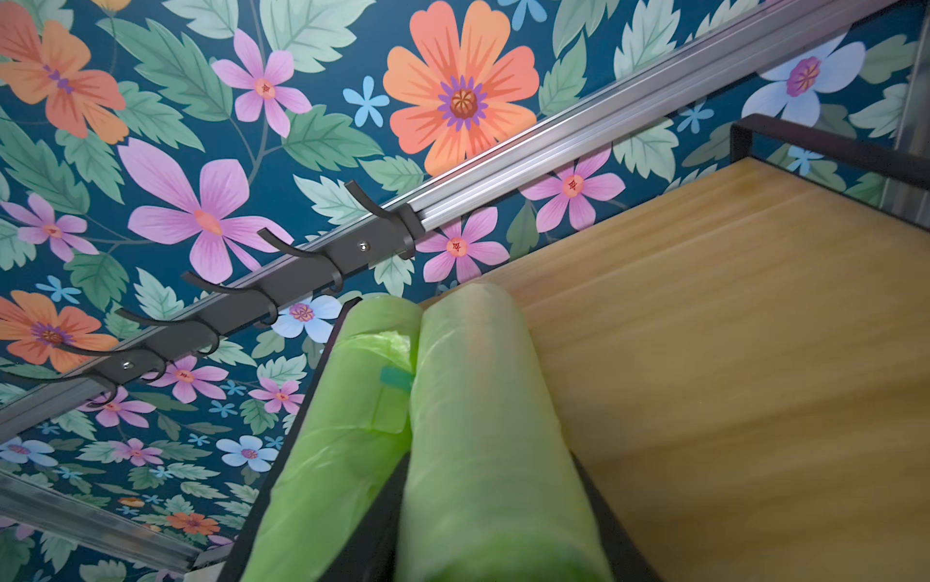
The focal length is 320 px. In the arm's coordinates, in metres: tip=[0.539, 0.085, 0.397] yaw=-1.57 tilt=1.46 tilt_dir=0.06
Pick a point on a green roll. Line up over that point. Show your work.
Green roll: at (353, 439)
Where the gripper would land: (540, 526)
Error right in the picture ≈ -0.051 m
Error up in the picture ≈ 0.017 m
Picture right, in the arm's axes = (cos(yaw), sin(yaw)) = (cos(-1.57), sin(-1.57)) = (0.001, -1.000)
Picture up, in the arm's axes = (-sin(yaw), cos(yaw)) = (1.000, 0.001)
Move = error right × picture right + error up × picture up = -0.051 × (0.001, -1.000) + 0.017 × (1.000, 0.001) = (0.017, 0.051) m
Goal = tip + move = (0.539, 0.085) + (0.017, 0.051) = (0.556, 0.136) m
Distance to move = √(0.017² + 0.051²) = 0.054 m
Lined up before moving (within 0.02 m)? 0.054 ≥ 0.02, so no
